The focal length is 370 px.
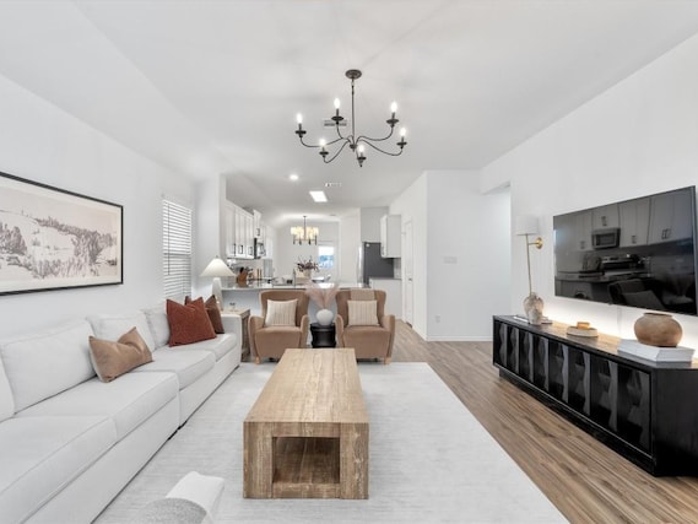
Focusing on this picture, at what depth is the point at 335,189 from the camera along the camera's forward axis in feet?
23.9

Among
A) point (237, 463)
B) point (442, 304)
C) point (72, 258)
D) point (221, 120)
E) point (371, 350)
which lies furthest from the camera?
point (442, 304)

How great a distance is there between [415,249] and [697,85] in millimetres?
4549

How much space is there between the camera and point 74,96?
268cm

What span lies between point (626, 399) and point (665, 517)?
0.73m

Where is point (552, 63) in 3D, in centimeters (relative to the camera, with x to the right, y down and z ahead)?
(152, -149, 284)

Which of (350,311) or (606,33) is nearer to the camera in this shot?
(606,33)

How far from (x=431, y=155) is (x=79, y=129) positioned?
4.03 m

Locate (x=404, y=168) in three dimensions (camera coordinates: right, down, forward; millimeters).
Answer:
(859, -1470, 5874)

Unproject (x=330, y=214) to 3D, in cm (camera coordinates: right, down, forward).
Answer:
(-57, -144, 1110)

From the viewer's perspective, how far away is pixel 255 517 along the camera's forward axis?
186cm

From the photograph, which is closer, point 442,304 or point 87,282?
point 87,282

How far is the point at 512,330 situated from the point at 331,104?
2.96 m

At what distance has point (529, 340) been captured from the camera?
12.1ft

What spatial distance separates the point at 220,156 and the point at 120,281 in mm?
2098

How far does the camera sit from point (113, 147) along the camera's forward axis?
3.55m

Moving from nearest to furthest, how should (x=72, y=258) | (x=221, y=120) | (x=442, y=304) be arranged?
(x=72, y=258)
(x=221, y=120)
(x=442, y=304)

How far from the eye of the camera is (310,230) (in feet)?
30.4

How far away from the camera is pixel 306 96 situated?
128 inches

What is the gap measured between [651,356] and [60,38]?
4.11 meters

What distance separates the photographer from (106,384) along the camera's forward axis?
2.41m

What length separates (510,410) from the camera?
332 cm

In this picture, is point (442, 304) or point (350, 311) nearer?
point (350, 311)
